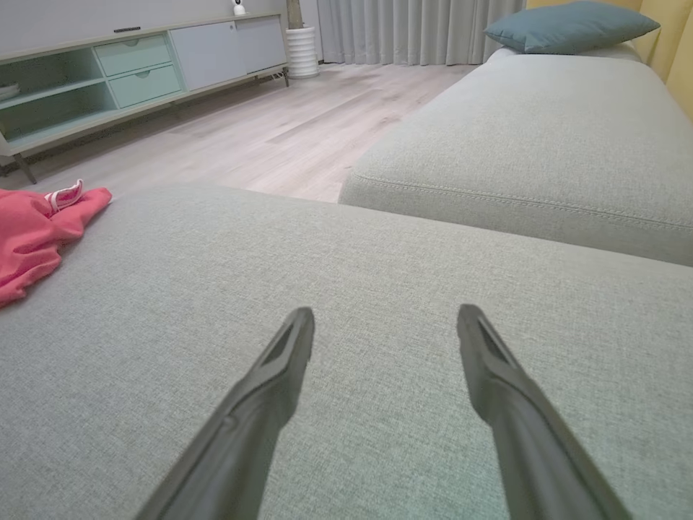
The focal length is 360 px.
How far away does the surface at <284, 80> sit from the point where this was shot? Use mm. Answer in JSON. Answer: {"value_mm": 3240}
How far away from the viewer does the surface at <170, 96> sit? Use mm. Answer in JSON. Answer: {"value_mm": 2221}
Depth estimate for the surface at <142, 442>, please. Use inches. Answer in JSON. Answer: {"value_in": 7.2}
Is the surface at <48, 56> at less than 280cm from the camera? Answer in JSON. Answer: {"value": true}
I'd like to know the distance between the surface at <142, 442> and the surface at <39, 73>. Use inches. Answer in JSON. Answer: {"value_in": 90.6}
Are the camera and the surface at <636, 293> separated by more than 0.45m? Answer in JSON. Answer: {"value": false}
